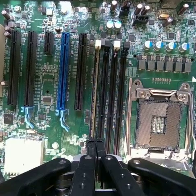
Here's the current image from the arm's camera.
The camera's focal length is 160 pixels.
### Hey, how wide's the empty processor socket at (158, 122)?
4.8 centimeters.

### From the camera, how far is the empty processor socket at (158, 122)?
18.9 centimeters.

